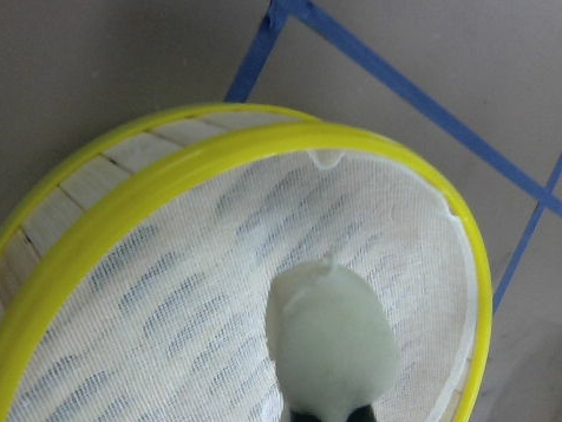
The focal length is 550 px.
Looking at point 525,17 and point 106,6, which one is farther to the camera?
point 525,17

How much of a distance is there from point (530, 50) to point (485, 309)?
0.17 metres

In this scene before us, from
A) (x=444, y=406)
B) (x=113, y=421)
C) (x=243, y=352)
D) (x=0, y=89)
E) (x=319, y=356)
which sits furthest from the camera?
(x=444, y=406)

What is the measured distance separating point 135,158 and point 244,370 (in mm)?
109

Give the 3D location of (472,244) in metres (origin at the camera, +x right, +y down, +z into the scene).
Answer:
(0.084, 0.015, 0.239)

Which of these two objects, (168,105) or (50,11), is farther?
(168,105)

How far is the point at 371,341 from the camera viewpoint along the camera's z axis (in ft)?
0.46

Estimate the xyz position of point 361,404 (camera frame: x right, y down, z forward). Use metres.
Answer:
(0.020, 0.048, 0.137)

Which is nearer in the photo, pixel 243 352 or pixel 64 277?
pixel 64 277

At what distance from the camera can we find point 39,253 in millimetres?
162

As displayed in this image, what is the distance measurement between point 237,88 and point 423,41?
0.11 meters

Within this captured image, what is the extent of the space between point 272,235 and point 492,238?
19.2 centimetres

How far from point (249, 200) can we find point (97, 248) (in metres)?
0.07

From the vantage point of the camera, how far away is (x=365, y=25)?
10.12 inches

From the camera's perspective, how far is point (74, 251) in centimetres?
14.9

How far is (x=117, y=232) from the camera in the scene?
152 mm

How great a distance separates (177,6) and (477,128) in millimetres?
192

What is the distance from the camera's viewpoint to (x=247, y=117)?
0.661 feet

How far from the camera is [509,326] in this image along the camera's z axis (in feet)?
1.28

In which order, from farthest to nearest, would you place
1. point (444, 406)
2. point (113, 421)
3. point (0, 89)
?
point (444, 406)
point (113, 421)
point (0, 89)

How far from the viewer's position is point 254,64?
23.1cm

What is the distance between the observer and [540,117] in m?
0.35

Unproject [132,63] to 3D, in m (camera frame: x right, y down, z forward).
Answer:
(-0.055, -0.055, 0.204)
